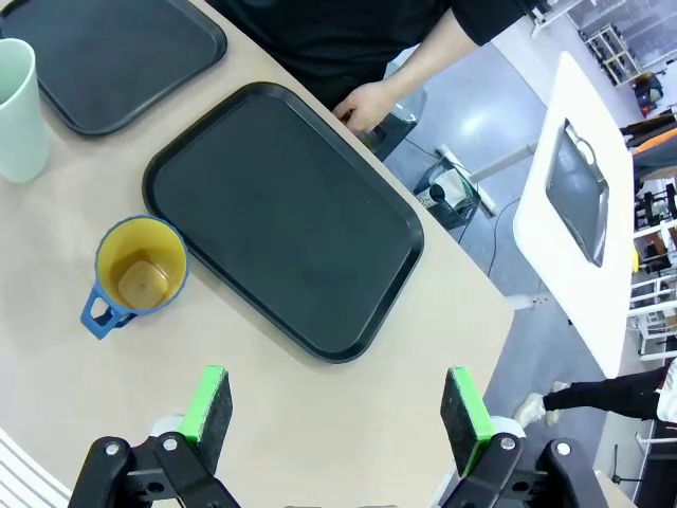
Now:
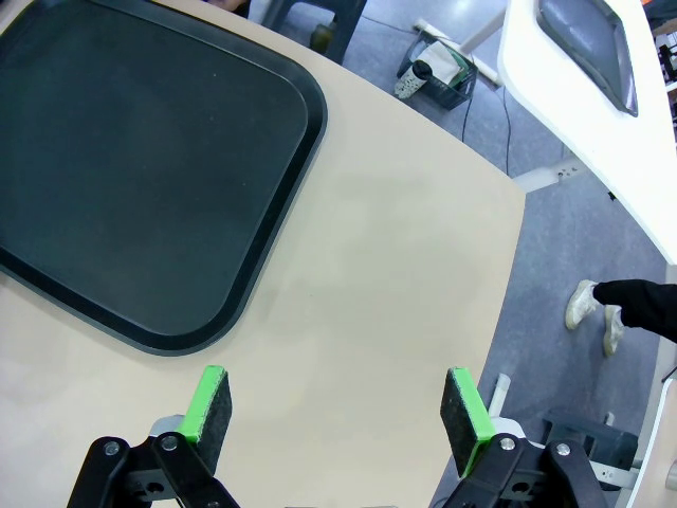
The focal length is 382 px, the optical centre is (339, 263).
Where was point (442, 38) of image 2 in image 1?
[457, 166]
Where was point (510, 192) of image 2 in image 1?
[507, 310]
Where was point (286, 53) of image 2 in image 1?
[405, 198]
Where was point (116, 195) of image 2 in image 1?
[307, 261]
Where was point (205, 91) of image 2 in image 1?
[362, 212]
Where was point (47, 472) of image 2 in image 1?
hidden
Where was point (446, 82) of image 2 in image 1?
[453, 205]
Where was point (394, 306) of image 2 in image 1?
[438, 364]
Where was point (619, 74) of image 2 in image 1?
[595, 231]
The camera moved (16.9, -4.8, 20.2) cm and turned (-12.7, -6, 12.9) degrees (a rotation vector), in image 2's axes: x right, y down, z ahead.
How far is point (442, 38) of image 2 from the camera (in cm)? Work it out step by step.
In image 1: (457, 166)
Lens distortion: too large to triangulate
Depth by eye ≈ 145.9 cm
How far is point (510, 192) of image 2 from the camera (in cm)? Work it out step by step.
In image 1: (507, 310)
Lens distortion: too large to triangulate
Depth by eye ≈ 39.4 cm
